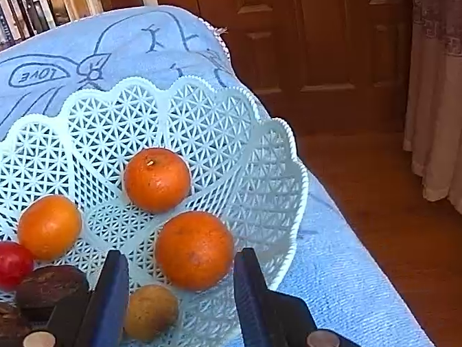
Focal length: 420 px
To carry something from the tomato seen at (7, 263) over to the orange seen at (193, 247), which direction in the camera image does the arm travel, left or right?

right

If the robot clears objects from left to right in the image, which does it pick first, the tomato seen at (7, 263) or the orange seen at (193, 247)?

the tomato

